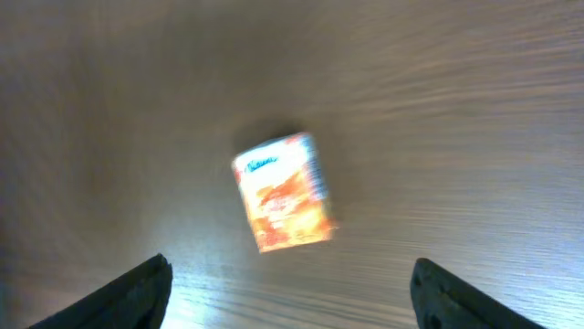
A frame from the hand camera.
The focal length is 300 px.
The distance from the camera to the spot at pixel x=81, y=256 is 356mm.
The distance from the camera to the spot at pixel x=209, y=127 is 266mm.
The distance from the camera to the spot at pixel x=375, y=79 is 208mm.
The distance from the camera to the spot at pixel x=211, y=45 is 256mm.
